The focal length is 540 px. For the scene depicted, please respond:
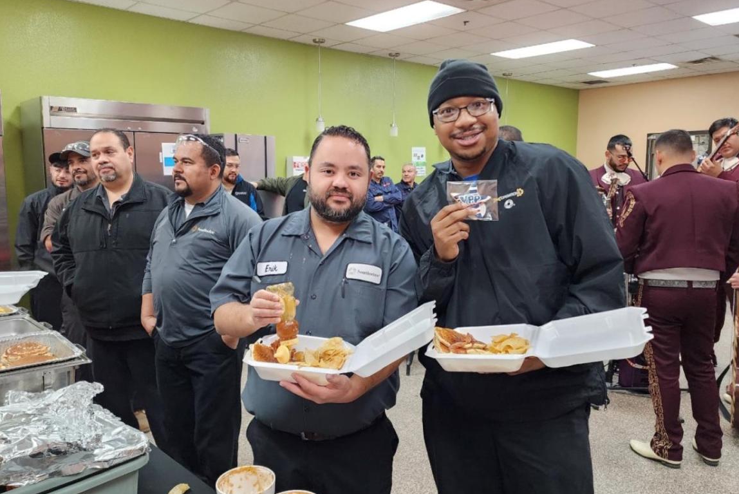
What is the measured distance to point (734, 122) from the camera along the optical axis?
4.32m

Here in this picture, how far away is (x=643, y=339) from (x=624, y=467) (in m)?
2.37

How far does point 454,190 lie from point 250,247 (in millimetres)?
713

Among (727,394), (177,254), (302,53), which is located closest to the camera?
(177,254)

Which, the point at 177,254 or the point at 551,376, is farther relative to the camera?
the point at 177,254

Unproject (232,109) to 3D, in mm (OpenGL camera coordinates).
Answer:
(-1676, 1680, -6582)

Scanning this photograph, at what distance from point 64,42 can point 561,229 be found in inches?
217

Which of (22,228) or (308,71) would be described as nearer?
(22,228)

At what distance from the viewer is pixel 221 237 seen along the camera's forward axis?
8.52 ft

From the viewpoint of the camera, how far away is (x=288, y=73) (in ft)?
23.2

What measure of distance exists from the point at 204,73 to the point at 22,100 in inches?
75.4

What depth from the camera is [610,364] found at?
448 centimetres

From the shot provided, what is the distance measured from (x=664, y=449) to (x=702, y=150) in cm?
847

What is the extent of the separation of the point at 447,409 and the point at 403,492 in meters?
1.41

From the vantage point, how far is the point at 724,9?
6014 mm

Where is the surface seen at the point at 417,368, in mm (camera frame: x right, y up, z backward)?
(432, -1091, -4897)

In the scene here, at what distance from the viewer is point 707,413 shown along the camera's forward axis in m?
3.12

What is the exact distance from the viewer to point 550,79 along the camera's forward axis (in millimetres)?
10237

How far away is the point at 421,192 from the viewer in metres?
1.73

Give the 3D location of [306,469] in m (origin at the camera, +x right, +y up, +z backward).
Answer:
(-0.19, -0.67, -1.63)

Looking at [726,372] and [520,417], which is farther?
[726,372]

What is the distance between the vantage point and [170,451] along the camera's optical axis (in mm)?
2720

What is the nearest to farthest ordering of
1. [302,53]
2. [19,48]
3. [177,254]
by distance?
1. [177,254]
2. [19,48]
3. [302,53]
